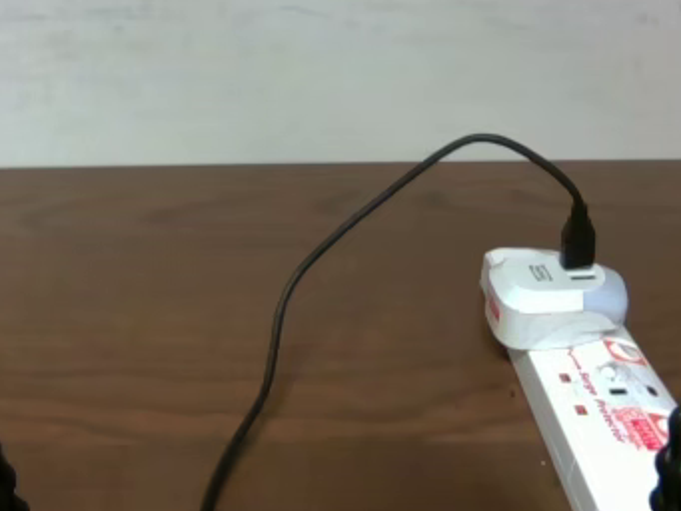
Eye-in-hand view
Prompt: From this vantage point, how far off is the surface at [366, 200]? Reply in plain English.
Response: Looking through the camera, the surface at [366, 200] is about 22.2 inches away.

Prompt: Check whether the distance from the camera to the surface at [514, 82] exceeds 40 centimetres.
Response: Yes

